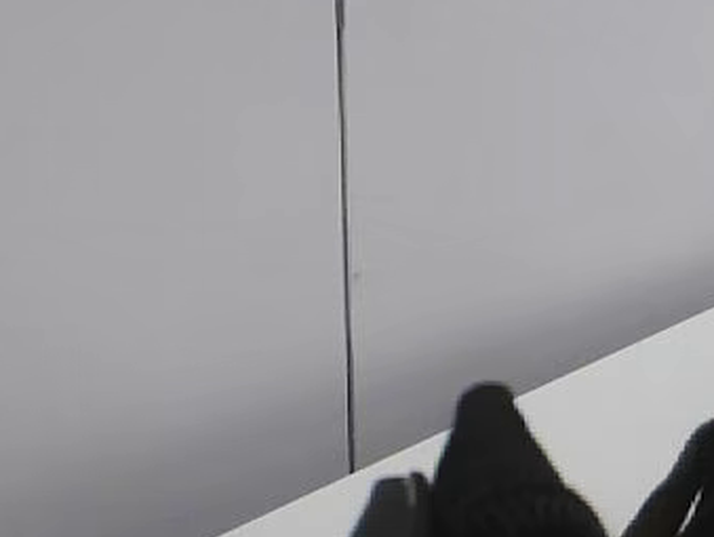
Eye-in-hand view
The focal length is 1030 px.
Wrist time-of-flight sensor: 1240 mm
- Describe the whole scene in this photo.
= A plain grey surface split by a thin dark line fills most of the view. A white surface with a slanted edge crosses the lower right, and dark, blurry gripper parts show along the bottom.
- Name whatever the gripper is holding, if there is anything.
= Nothing that can be seen
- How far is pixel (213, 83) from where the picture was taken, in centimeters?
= 57.5
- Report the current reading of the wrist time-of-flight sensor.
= The wrist time-of-flight sensor reads 1240 mm.
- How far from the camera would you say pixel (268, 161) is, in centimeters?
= 61.2
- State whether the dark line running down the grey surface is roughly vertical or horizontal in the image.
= The dark line is roughly vertical.
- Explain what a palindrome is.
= A palindrome is a word or phrase that reads the same forwards and backwards, such as "level".
